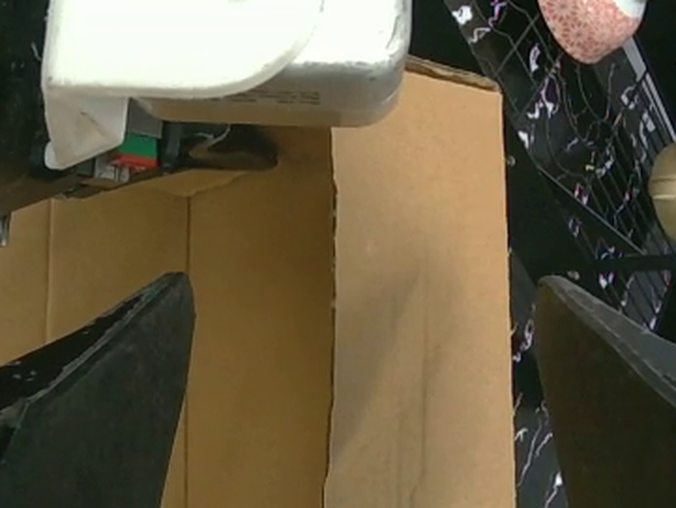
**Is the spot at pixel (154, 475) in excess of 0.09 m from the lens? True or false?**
True

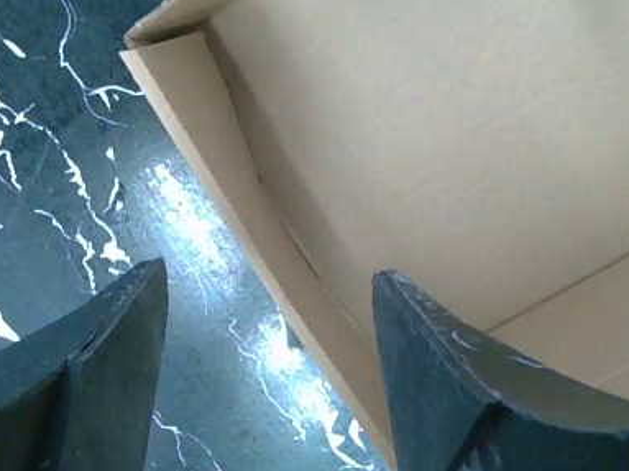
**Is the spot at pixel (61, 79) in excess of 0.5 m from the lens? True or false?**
False

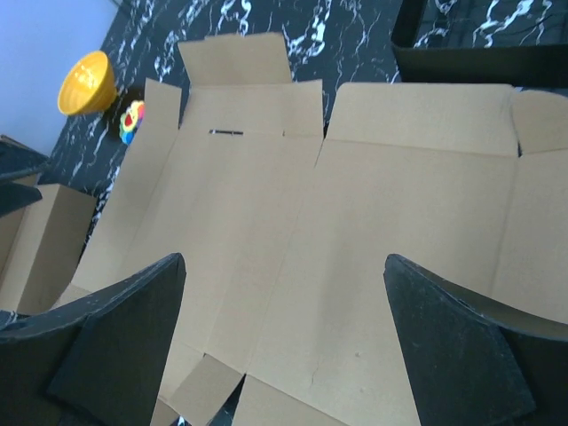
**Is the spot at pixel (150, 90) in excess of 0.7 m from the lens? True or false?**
False

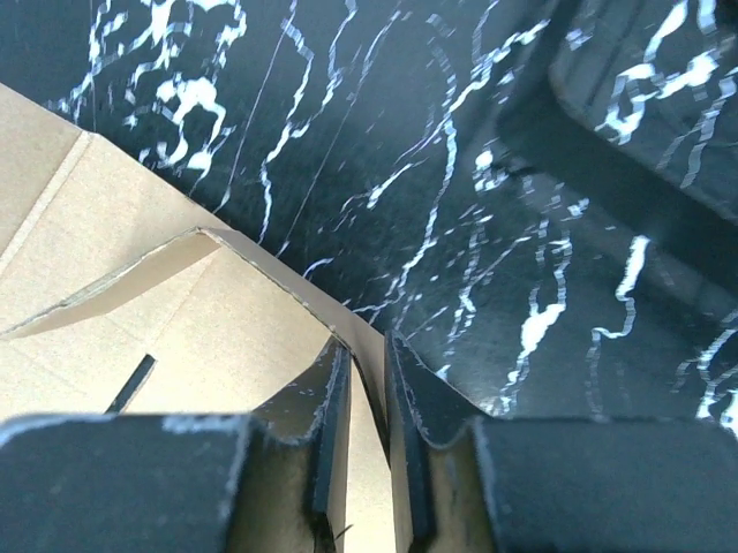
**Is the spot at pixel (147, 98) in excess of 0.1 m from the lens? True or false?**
True

